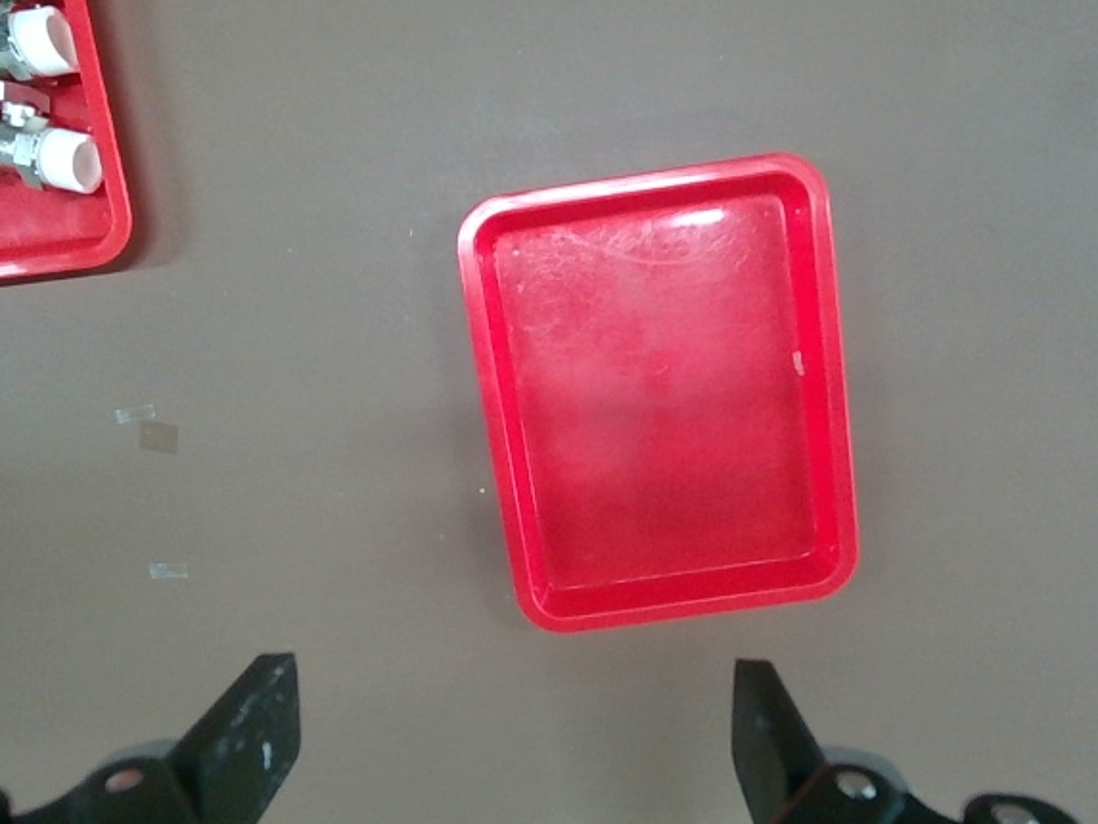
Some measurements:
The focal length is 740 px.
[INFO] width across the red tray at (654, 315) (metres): 0.261
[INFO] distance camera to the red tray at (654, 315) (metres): 0.560
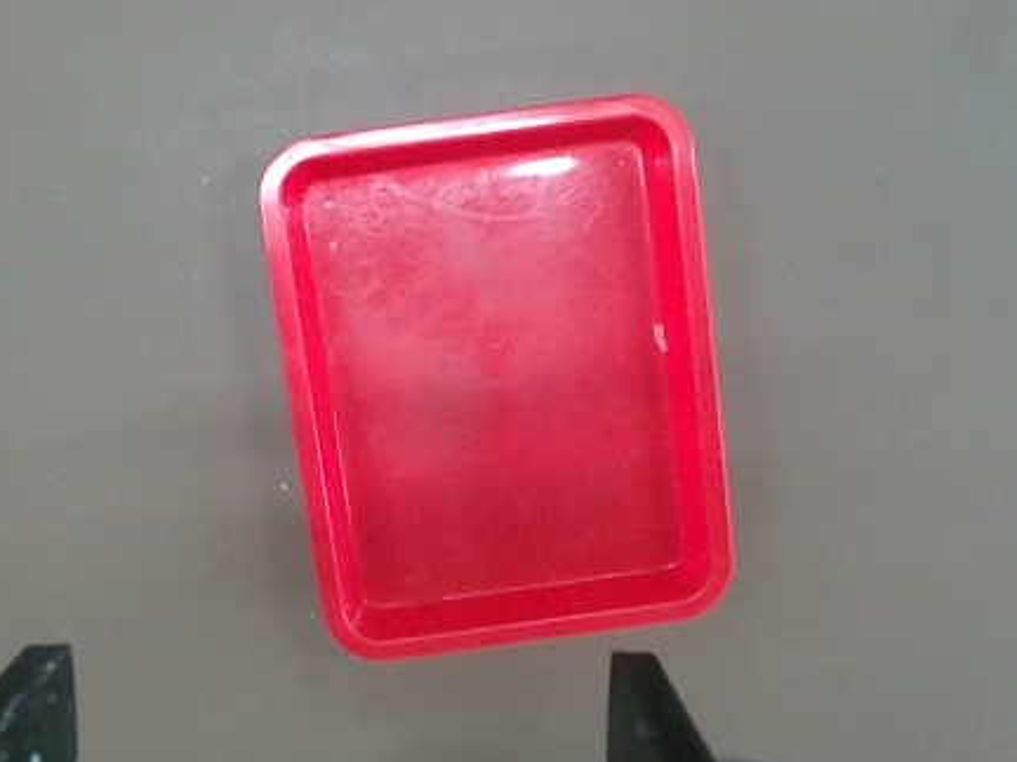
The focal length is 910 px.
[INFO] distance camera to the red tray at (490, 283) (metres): 0.585
